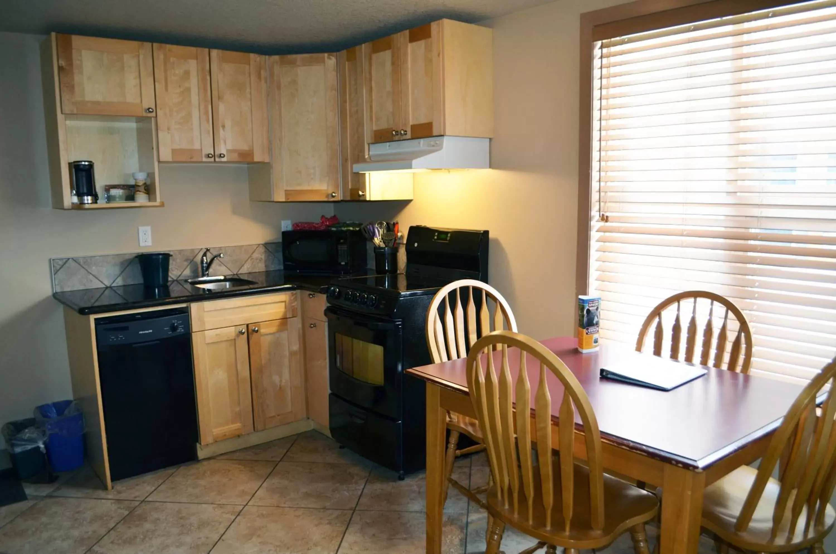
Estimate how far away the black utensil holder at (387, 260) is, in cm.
382.4
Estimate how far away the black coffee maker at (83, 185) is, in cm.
327.9
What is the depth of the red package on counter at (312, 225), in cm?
420.7
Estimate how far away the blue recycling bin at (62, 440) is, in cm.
327.7
